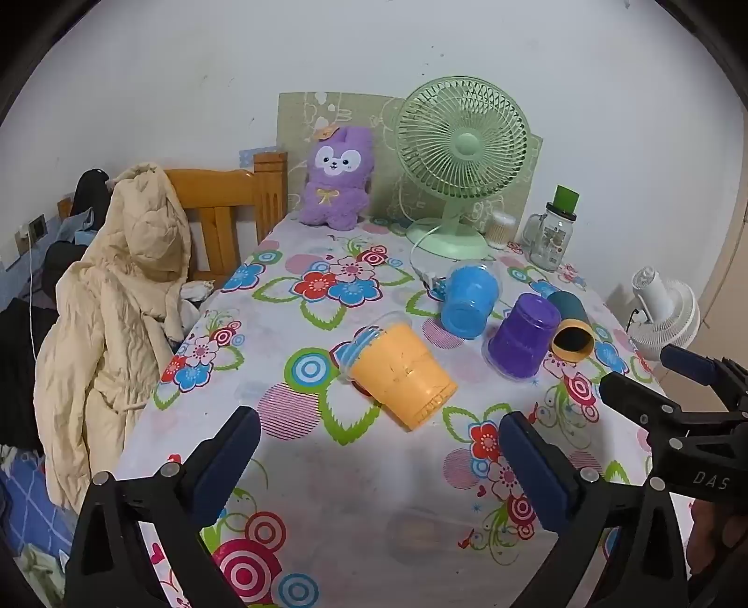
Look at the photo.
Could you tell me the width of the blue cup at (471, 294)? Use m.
0.06 m.

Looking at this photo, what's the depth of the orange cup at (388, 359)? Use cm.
22 cm.

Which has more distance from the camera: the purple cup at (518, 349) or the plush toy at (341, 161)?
The plush toy.

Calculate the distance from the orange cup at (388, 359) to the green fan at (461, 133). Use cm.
34 cm.

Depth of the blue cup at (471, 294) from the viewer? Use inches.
12 in.

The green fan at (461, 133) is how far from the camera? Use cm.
33 cm.

